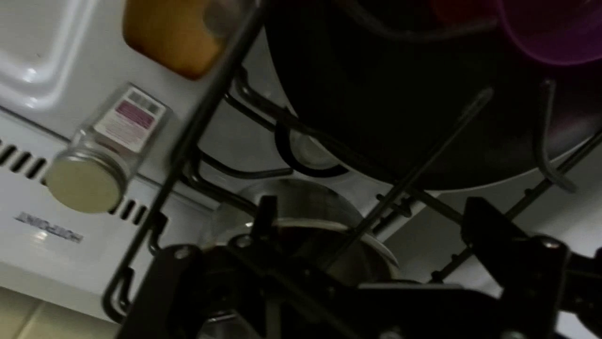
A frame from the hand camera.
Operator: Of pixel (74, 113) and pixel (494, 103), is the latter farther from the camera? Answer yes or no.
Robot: No
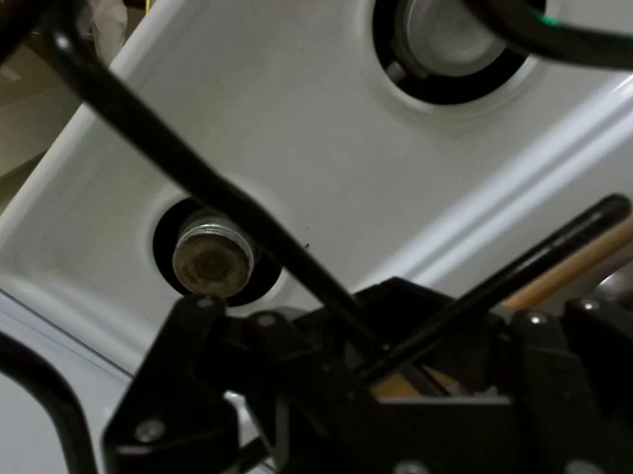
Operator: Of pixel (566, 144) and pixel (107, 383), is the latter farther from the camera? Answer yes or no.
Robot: Yes
